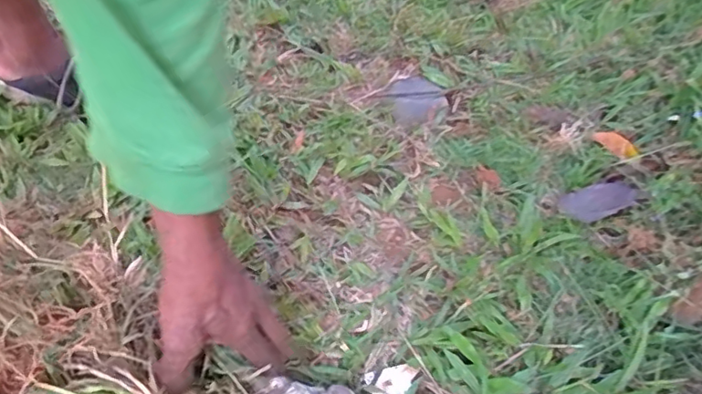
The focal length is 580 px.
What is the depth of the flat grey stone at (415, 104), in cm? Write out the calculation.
Endpoints: (392, 115), (443, 89)
Real size ≈ 6.8 cm
Size in pixels = √((443 − 392)² + (115 − 89)²) = 57 px
Depth = focal length × real size / size in pixels = 580 × 6.8 / 57 = 69.2 cm
